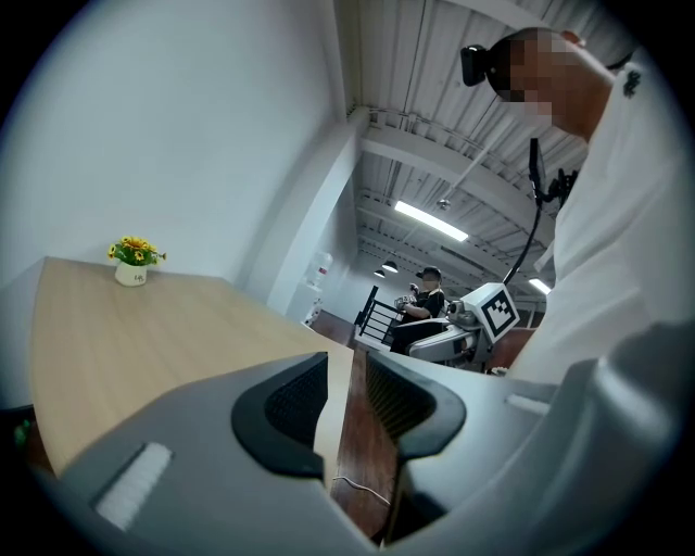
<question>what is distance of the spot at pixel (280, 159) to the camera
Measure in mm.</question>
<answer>Maybe 1005 mm.</answer>
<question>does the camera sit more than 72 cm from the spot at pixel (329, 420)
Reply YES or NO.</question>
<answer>NO</answer>
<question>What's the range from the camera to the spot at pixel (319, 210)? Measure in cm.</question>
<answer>It's 149.2 cm away.</answer>
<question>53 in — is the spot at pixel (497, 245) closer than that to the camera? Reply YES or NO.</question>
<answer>NO</answer>
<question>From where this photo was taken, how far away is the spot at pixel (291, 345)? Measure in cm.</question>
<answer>64.2 cm from the camera.</answer>
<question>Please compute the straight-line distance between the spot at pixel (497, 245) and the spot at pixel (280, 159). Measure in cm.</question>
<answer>I'd say 374.5 cm.</answer>
